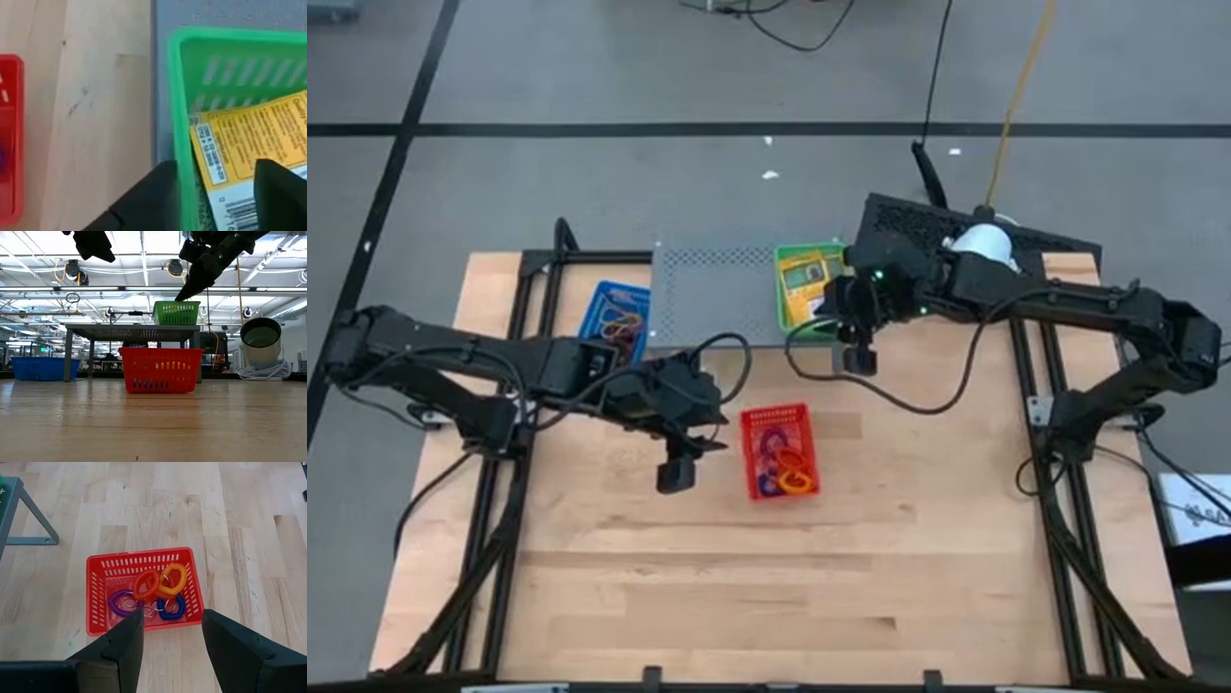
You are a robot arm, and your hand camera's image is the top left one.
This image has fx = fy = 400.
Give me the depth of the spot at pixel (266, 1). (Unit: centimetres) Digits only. 21.9
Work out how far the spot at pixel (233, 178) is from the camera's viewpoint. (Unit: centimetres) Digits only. 14.2
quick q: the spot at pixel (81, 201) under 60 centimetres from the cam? yes
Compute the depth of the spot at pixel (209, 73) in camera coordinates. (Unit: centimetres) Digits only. 15.2
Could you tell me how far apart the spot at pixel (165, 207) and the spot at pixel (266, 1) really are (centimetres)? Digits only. 17.5
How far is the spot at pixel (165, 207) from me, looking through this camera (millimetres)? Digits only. 78
